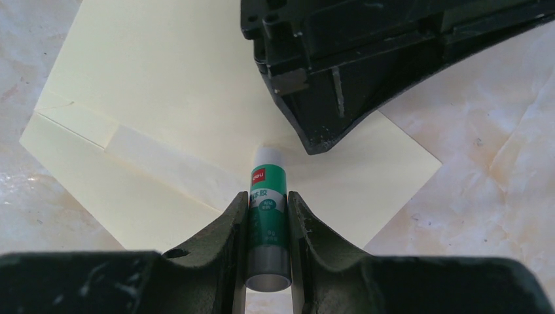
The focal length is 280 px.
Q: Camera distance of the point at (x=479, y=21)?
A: Roughly 2.8 inches from the viewpoint.
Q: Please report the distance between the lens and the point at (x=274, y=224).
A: It's roughly 5.0 inches from the lens.
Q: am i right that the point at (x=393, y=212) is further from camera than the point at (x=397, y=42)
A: Yep
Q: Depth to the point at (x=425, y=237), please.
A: 8.3 inches.
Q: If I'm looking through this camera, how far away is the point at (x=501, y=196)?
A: Depth: 8.1 inches.
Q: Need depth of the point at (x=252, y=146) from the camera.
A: Roughly 6.7 inches.
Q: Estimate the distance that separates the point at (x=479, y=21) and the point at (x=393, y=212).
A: Just about 5.9 inches.
